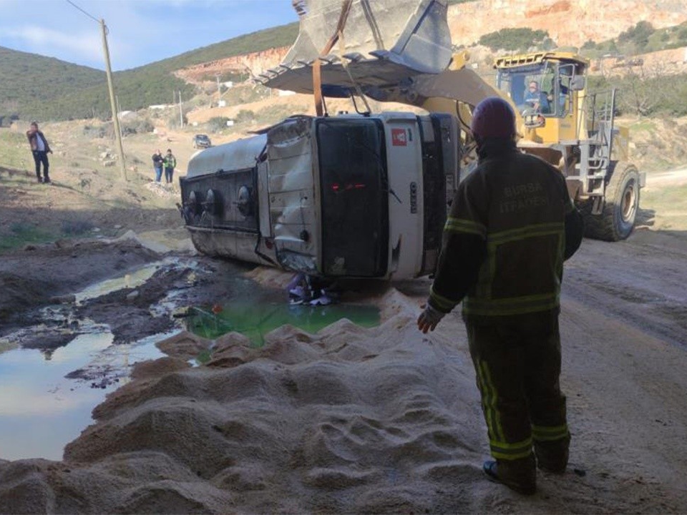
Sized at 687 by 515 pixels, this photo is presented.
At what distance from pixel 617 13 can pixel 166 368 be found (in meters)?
69.8

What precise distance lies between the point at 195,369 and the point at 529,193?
289cm

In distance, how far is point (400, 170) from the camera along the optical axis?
6995 millimetres

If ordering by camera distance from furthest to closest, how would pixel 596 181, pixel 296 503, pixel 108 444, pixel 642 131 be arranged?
pixel 642 131
pixel 596 181
pixel 108 444
pixel 296 503

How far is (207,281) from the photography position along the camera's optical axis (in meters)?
9.67

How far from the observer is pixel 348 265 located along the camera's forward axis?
7.21 m

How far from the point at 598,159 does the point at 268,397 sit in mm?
10910

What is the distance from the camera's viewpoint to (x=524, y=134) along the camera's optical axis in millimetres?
12270

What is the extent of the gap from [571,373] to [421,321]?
2.26 meters

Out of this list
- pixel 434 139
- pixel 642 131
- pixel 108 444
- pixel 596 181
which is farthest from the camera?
pixel 642 131

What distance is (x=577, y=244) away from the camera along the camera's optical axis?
322 centimetres

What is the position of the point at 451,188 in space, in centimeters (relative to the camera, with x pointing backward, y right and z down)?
(-722, 117, -75)

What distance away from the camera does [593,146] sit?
13.3 metres

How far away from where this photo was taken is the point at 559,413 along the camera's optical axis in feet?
10.1

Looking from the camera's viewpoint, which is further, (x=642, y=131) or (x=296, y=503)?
(x=642, y=131)

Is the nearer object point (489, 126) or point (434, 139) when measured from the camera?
point (489, 126)

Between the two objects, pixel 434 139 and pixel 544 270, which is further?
pixel 434 139

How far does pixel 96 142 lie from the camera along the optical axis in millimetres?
39532

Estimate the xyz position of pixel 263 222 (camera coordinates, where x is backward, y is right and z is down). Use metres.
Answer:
(-8.44, -1.02, -0.44)

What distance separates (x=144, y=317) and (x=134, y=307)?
2.07 feet

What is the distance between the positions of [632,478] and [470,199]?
4.98 ft

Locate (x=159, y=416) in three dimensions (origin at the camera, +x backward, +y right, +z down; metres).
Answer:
(-3.47, -0.97, 0.84)

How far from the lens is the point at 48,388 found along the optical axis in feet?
17.4
